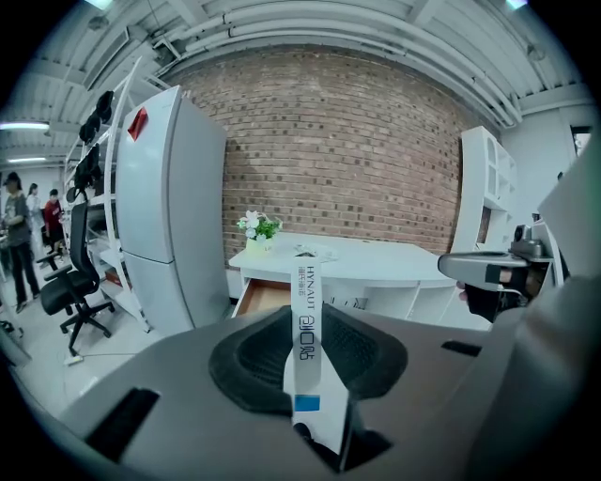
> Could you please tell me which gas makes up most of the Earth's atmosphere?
Nitrogen
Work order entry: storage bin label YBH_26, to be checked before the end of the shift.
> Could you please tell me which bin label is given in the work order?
YBH_26
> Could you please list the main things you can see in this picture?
I can see a refrigerator, an office chair, a potted plant with white flowers, a white counter, an open drawer, shelves, a brick wall, a few people and a slim white package held in a gripper.
> How much further from the camera does the surface at (x=282, y=120) appear to be than the surface at (x=172, y=188)? Tell me briefly.
0.353 m more distance.
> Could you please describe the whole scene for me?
A gripper holds a slim white package with dark lettering in front of a white counter, which has an open drawer and a flowering potted plant on top. Behind the counter is a brick wall, with a tall refrigerator to the left and white shelves to the right. Further left there are a black office chair and a few people under bright ceiling lights.
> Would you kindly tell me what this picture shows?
It shows a wide-angle view from a gripper holding a slim white package in a room with a brick wall and white furniture.
> Checking: how far is the open drawer at (x=264, y=298) from the box at (x=305, y=287)? Tell me briefly.
Around 0.671 m, point to point.
> Which one is closer to the lens, the open drawer at (x=264, y=298) or the box at (x=305, y=287), in this image? Tell me briefly.
Should be the box.
